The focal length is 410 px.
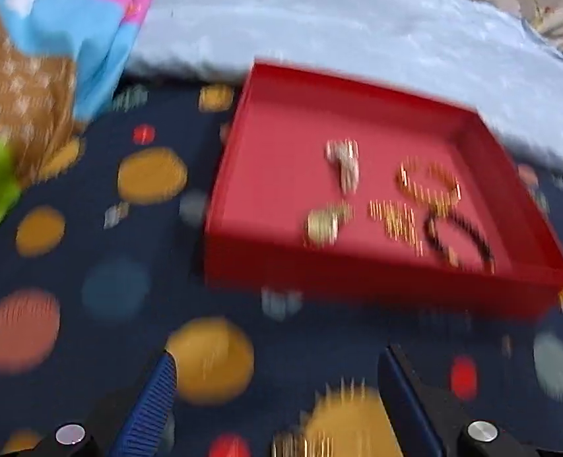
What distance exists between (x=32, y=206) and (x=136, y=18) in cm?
29.2

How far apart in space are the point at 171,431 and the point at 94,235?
140mm

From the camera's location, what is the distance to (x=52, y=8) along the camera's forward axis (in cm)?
33.8

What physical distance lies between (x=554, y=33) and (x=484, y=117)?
0.918 meters

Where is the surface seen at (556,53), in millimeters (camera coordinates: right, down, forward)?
(820, -533, 925)

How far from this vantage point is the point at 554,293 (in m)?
0.225

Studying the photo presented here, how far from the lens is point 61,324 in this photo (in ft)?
0.646

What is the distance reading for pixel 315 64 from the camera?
16.77 inches

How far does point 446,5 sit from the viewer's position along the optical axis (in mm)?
890

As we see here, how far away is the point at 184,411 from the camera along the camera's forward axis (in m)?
0.178

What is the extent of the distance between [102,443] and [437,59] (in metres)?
0.630

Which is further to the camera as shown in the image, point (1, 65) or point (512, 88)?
point (512, 88)

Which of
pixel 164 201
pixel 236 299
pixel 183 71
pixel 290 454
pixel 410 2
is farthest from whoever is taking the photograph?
pixel 410 2

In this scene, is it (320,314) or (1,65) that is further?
(1,65)

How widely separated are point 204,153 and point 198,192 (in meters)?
0.051

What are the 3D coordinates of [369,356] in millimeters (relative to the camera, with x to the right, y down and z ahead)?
(50, 71, 217)

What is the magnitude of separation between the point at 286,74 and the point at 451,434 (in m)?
0.364

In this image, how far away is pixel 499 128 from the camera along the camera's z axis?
416 mm

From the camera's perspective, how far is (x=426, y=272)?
0.704ft

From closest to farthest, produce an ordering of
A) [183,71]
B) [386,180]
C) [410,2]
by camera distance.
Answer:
[386,180] → [183,71] → [410,2]

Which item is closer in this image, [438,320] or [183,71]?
[438,320]

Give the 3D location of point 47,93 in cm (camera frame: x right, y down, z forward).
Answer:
(-20.9, -12.4, 30.9)

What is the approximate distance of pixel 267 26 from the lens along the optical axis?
484mm
